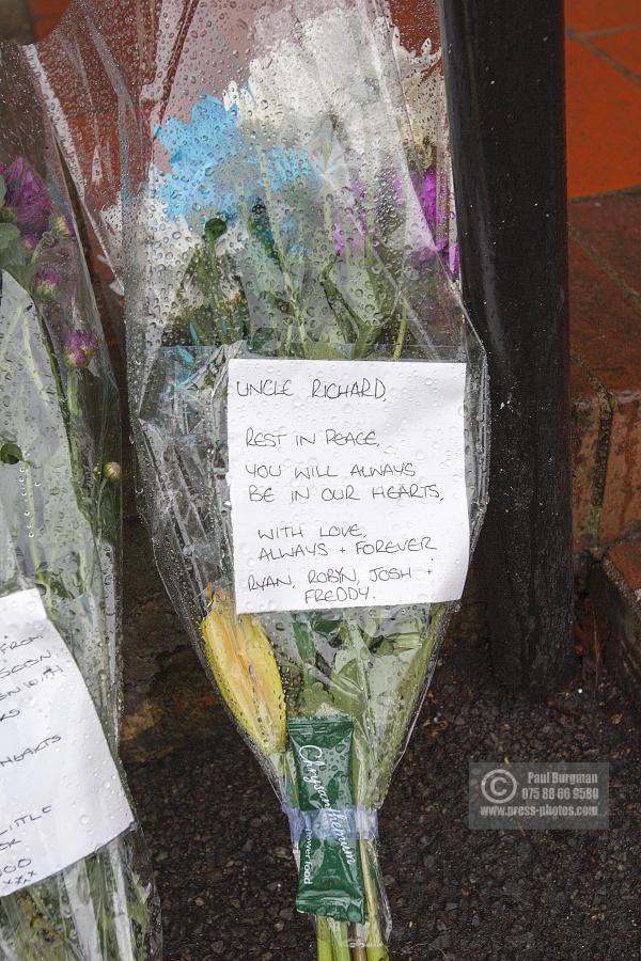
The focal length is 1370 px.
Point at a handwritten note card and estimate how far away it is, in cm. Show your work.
Location: (347, 483)
Edges: (343, 361), (352, 607)
Size in the image = √((352 − 343)² + (607 − 361)²) = 246 px
True size ≈ 10.2 cm
Depth = focal length × true size / size in the image = 1370 × 10.2 / 246 = 56.8 cm
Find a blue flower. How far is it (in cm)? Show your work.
Location: (219, 164)
Edges: (156, 170), (310, 166)
Size in the image = √((310 − 156)² + (170 − 166)²) = 154 px
True size ≈ 6.2 cm
Depth = focal length × true size / size in the image = 1370 × 6.2 / 154 = 55.2 cm
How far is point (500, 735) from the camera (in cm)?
72.7
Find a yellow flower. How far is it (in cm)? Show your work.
Location: (246, 673)
Edges: (216, 589), (278, 752)
Size in the image = √((278 − 216)² + (752 − 589)²) = 174 px
True size ≈ 7.4 cm
Depth = focal length × true size / size in the image = 1370 × 7.4 / 174 = 58.3 cm
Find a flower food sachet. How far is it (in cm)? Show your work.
Location: (326, 818)
Edges: (317, 718), (337, 918)
Size in the image = √((337 − 317)² + (918 − 718)²) = 201 px
True size ≈ 8.8 cm
Depth = focal length × true size / size in the image = 1370 × 8.8 / 201 = 60.0 cm
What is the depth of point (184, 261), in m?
0.56
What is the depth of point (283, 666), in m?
0.59
